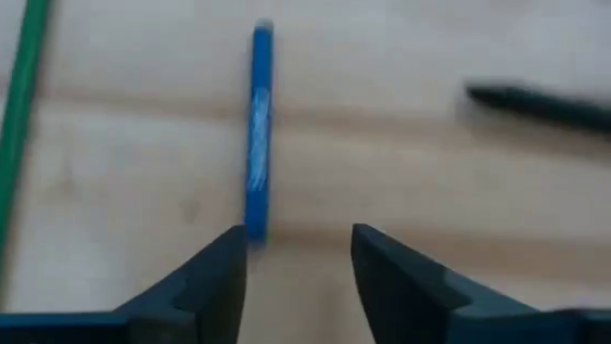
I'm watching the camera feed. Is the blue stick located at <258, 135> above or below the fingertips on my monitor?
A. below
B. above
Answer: B
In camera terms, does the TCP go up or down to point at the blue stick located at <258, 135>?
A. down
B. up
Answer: B
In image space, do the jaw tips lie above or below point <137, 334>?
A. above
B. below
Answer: A
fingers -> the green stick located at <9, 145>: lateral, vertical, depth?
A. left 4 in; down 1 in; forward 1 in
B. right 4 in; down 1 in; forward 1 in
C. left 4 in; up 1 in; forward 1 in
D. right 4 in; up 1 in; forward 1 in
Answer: C
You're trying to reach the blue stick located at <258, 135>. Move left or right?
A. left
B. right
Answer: A
